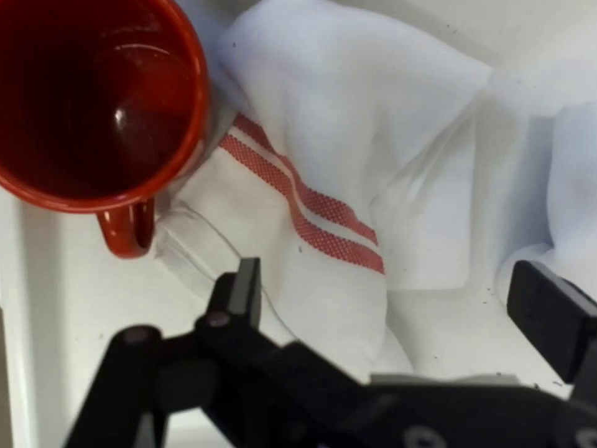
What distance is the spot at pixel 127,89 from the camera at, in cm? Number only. 23.7
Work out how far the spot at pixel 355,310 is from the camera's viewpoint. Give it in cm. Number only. 23.7
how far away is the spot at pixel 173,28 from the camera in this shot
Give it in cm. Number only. 17.0
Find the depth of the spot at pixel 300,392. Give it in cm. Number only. 8.5
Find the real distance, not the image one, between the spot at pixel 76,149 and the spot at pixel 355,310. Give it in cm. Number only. 16.3
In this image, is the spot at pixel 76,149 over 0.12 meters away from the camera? Yes.
